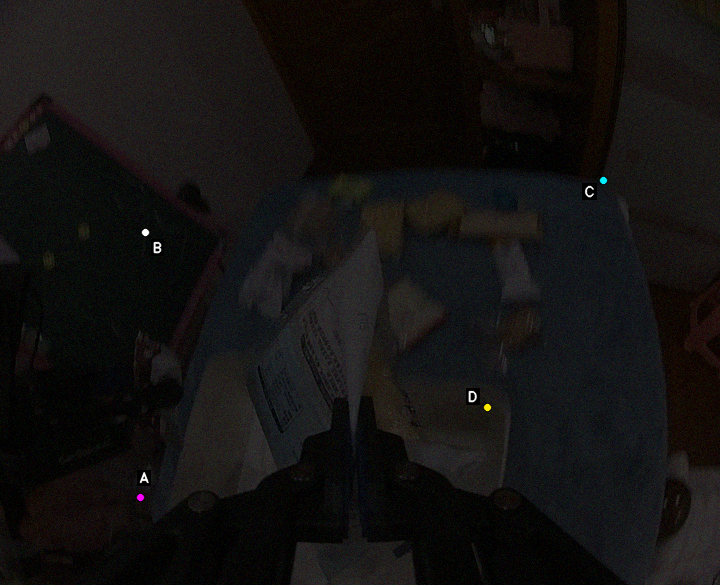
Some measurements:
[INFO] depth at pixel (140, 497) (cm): 67
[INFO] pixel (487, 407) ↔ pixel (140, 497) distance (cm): 101
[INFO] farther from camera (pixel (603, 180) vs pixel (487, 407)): pixel (603, 180)
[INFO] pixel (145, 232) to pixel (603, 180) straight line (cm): 123
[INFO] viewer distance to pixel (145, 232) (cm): 64
